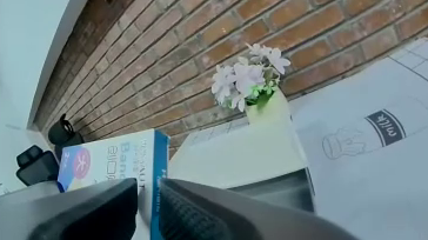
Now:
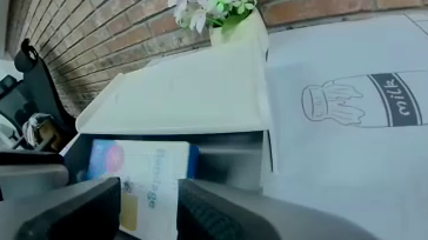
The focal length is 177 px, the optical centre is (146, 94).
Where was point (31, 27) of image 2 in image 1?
[67, 103]
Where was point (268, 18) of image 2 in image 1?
[286, 89]
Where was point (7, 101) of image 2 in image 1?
[31, 171]
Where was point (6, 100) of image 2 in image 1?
[30, 170]
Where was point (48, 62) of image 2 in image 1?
[83, 136]
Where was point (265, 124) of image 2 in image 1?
[305, 163]
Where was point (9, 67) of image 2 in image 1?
[37, 138]
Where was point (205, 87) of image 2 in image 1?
[261, 151]
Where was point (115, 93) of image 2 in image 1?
[184, 163]
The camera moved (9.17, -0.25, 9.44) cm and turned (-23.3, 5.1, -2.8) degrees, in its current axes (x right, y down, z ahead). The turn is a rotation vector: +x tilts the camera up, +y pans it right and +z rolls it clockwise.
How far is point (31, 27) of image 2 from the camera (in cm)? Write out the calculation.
In image 1: (67, 103)
Lens distortion: too large to triangulate
Depth by eye: about 105.8 cm
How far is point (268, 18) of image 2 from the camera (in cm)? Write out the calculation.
In image 1: (286, 89)
Lens distortion: too large to triangulate
Depth by eye: about 32.2 cm
